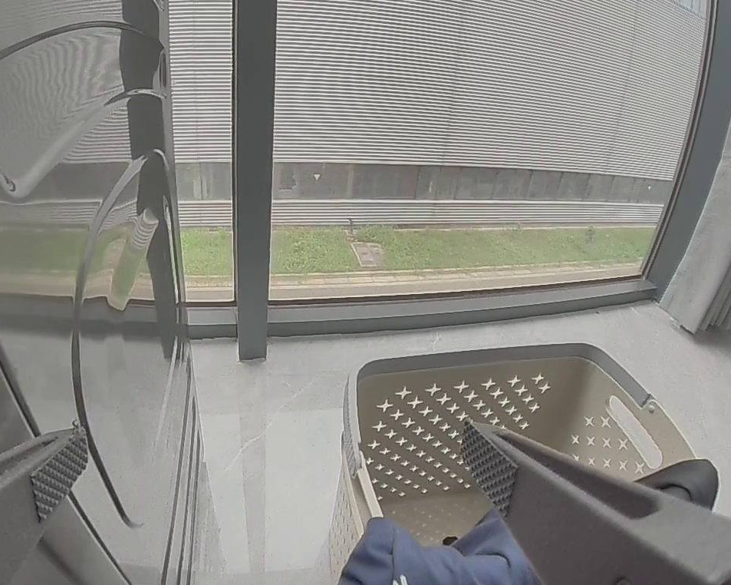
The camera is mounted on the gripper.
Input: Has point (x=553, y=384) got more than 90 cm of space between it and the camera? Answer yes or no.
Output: no
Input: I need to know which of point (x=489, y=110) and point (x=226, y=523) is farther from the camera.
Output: point (x=489, y=110)
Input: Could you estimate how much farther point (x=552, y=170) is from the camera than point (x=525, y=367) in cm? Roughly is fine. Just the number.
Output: 54
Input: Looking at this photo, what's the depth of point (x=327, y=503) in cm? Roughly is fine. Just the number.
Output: 66
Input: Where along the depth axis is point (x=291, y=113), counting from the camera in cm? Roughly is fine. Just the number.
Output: 78
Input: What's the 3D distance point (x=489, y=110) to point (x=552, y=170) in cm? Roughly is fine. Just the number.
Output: 29
